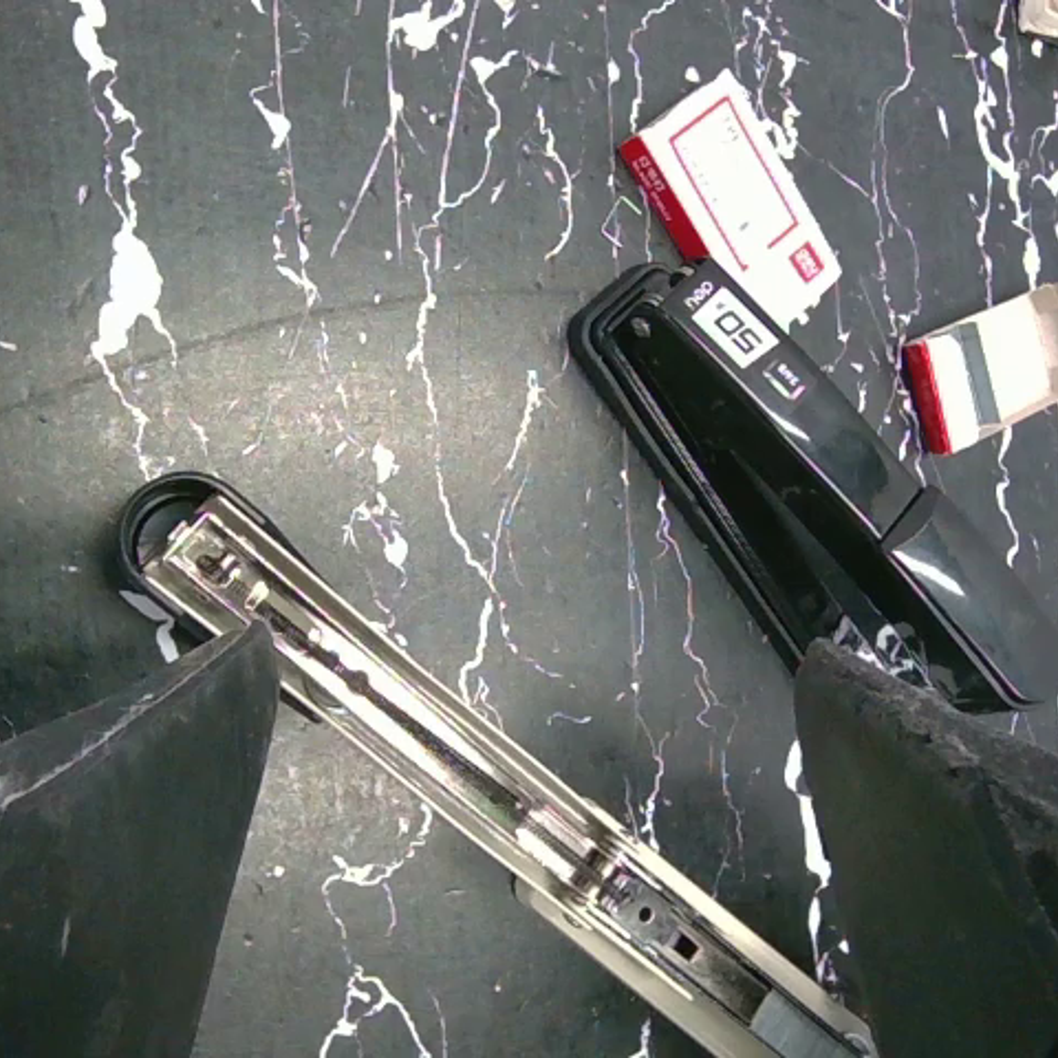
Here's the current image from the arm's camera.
Operator: Compute the norm of the vector from the long black stapler near (849, 545) to the red-and-white box near (713, 175).
Robot: approximately 11.0 cm
